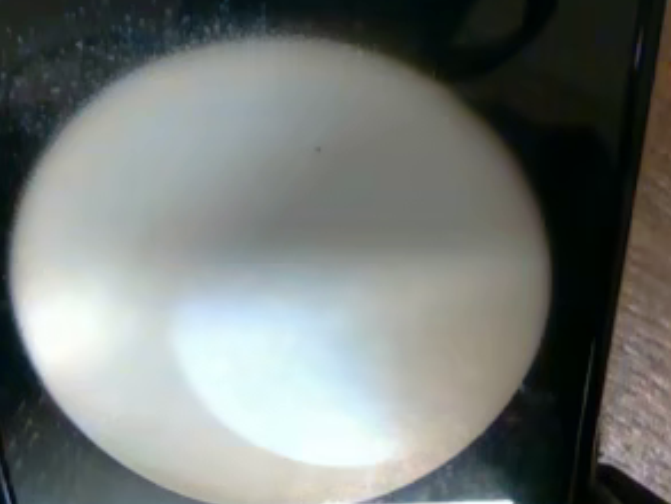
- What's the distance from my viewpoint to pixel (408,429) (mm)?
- About 79 millimeters from the camera.
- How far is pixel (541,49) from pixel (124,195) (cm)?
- Just about 4.0 centimeters.
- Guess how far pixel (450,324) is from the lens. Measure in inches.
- Close to 2.9 inches.
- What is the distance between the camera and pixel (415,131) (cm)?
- 6.7 centimeters from the camera.
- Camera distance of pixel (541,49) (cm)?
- It's 6.6 centimeters away.
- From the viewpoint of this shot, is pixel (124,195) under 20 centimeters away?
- yes
